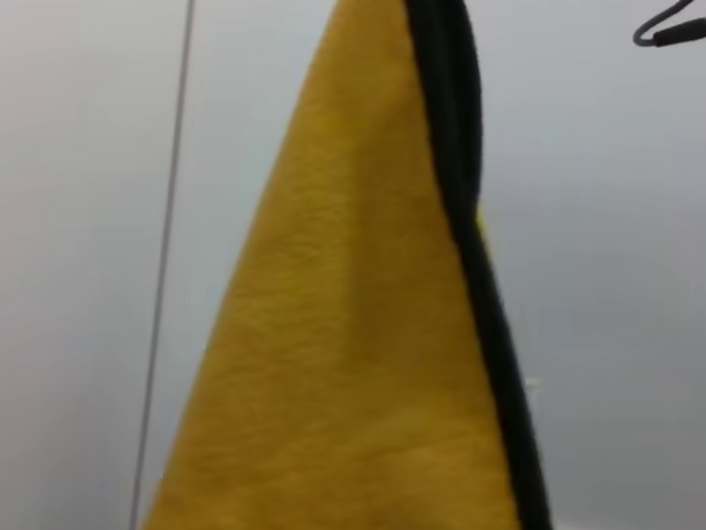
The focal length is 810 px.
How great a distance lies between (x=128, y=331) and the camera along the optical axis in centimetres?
53.0

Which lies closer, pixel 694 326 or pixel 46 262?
pixel 46 262

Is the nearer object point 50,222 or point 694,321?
point 50,222

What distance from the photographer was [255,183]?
0.631 m

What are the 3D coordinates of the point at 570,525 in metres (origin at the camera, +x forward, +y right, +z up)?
(0.807, 0.214, -0.257)

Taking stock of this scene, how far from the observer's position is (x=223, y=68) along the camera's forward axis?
1.932 feet

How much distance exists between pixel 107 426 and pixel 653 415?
51.9 centimetres

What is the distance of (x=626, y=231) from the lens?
80.6 centimetres

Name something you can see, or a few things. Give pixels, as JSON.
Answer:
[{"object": "towel", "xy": [347, 406]}]

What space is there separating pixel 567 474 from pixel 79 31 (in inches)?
23.89

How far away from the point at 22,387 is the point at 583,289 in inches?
21.63

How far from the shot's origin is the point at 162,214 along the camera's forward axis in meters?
0.548

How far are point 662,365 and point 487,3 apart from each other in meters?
0.407

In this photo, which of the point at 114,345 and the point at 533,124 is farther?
the point at 533,124

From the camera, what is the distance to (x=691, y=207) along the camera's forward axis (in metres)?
0.787

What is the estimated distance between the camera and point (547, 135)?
0.838 m

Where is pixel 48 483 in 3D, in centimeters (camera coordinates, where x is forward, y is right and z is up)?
(48.6, -18.4, -13.3)

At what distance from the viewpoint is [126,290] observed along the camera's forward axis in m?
0.526
